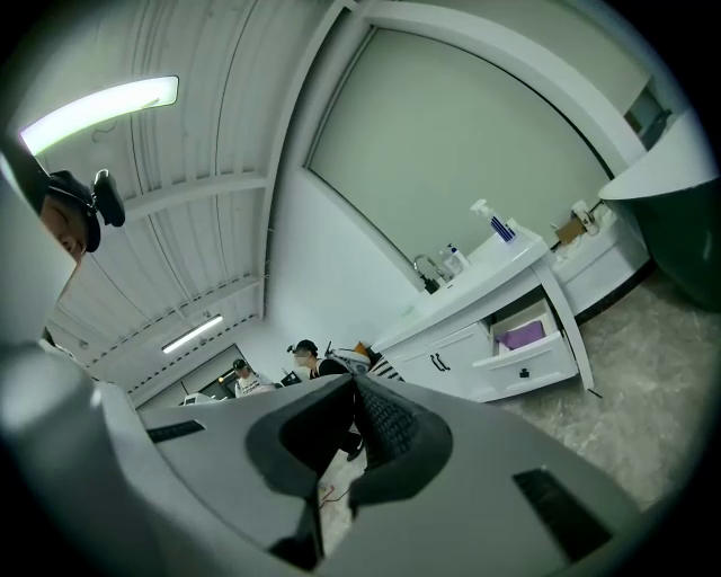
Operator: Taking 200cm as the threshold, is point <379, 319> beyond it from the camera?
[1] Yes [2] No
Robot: [2] No
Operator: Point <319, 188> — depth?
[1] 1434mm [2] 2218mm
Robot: [1] 1434mm
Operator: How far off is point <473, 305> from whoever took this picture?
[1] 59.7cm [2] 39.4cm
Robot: [1] 59.7cm
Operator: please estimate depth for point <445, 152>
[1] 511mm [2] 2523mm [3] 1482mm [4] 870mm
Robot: [4] 870mm
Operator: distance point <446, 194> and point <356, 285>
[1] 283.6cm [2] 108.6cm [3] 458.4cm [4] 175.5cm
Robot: [2] 108.6cm
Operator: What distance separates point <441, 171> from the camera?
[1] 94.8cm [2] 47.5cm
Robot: [1] 94.8cm
